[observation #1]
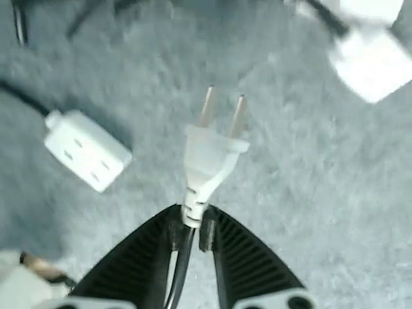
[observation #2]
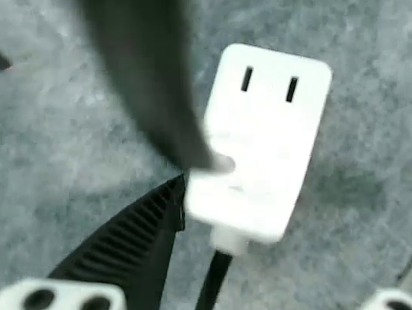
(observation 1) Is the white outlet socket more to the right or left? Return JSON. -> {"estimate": "left"}
